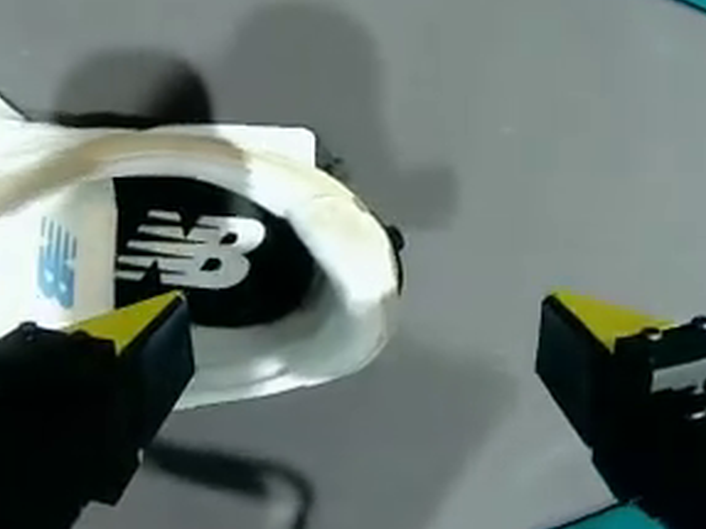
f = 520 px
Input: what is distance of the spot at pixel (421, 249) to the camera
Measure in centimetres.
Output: 25.9 centimetres.
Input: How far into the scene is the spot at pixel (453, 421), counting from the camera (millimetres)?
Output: 293 millimetres.
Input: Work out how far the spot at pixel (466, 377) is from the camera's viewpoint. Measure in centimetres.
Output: 28.7 centimetres.
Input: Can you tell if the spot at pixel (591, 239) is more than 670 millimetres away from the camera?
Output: No.
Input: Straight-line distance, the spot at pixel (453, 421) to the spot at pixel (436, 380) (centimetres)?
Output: 3.3 centimetres.
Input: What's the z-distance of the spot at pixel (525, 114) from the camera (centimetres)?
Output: 25.8 centimetres.
